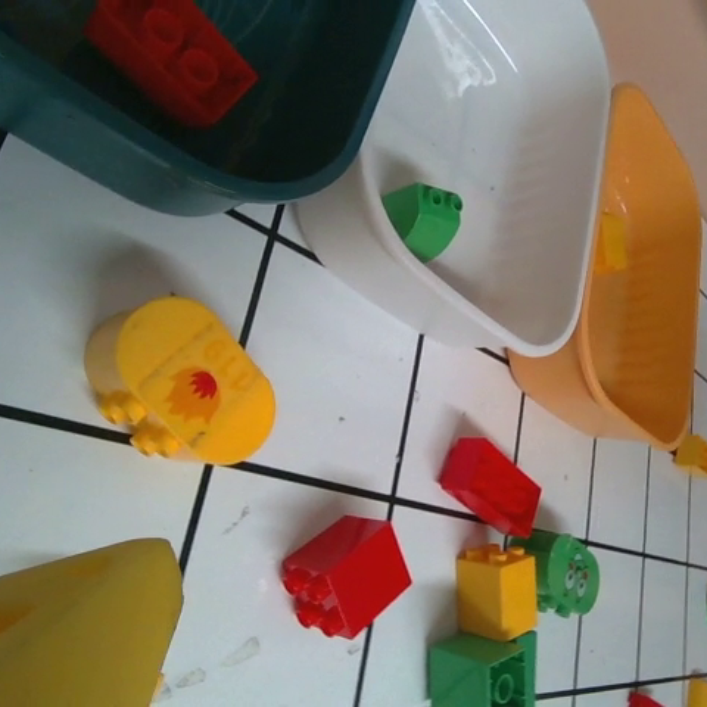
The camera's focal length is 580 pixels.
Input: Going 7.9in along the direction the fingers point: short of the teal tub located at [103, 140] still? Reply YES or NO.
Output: NO.
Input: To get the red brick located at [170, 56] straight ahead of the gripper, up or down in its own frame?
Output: It's up in the gripper's frame.
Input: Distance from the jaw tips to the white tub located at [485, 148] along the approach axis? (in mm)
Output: 329mm.
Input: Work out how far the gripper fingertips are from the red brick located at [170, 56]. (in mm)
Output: About 204mm from the red brick located at [170, 56].
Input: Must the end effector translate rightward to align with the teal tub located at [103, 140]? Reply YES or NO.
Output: NO.
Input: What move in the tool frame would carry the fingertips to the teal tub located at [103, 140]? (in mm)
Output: Move the gripper 95mm to the left, 55mm up and 102mm forward.
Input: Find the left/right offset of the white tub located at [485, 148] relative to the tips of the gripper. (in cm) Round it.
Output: Just about 3cm to the right.
